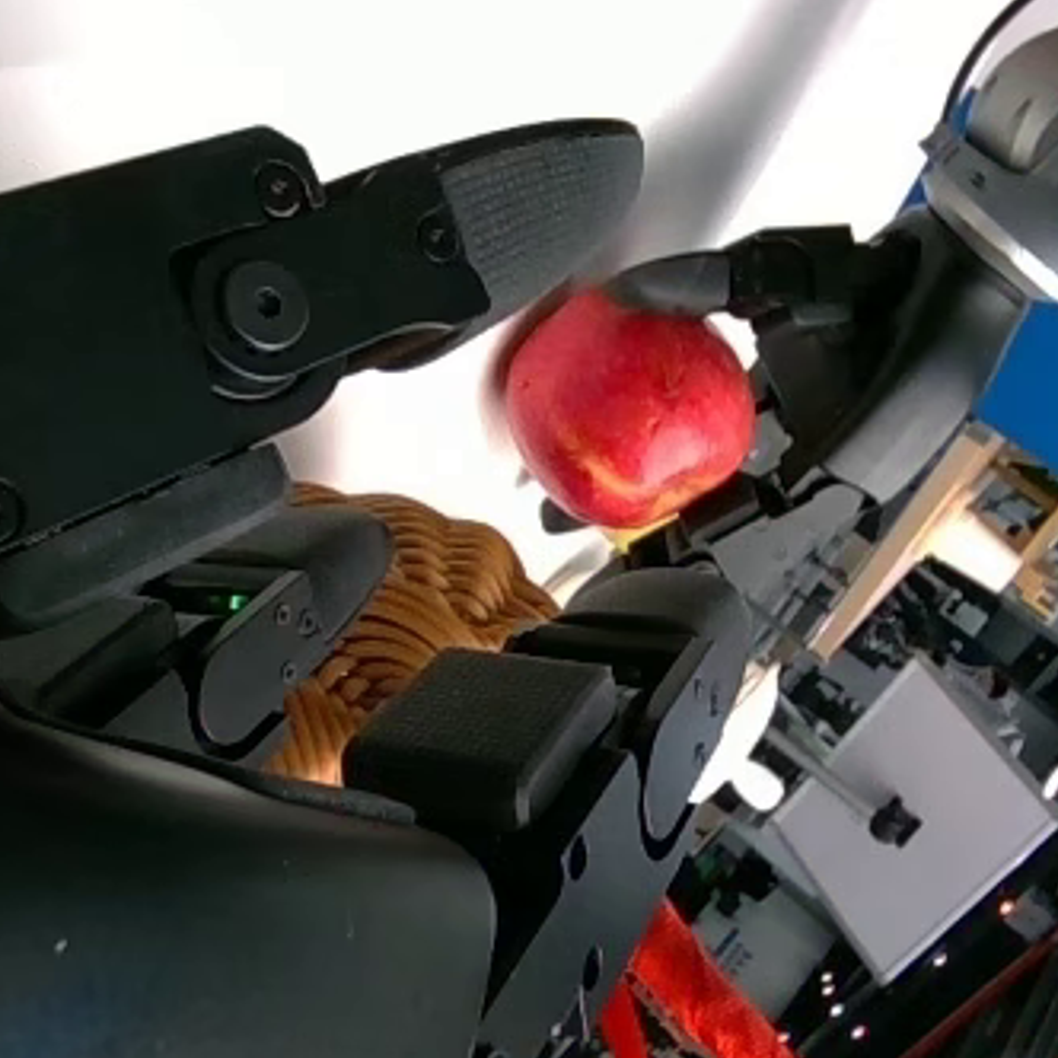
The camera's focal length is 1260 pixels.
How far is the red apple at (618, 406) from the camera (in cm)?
40.0
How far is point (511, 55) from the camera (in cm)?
30.1
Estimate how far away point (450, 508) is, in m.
0.460
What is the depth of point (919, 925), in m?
1.704
